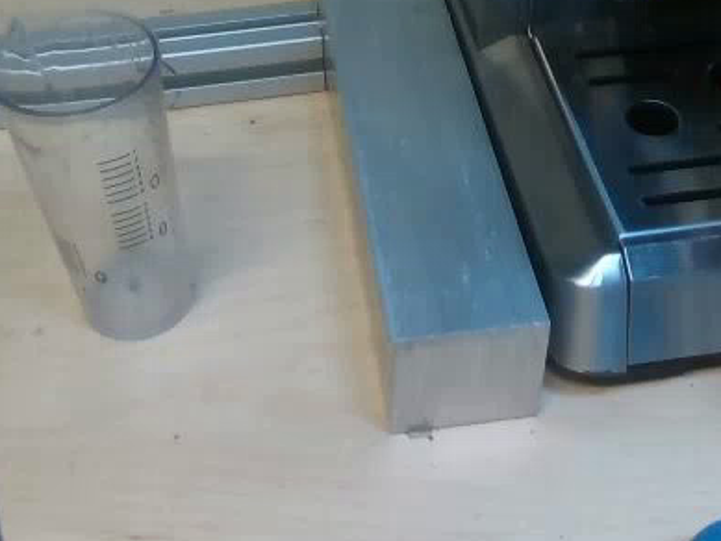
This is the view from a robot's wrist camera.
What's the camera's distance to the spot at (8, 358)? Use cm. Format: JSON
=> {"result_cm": 40.1}
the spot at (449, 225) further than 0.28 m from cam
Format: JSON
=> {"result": true}
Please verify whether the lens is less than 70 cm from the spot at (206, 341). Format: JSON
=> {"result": true}
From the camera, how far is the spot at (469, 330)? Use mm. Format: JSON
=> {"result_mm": 341}
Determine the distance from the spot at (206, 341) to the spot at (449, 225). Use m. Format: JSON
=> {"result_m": 0.100}
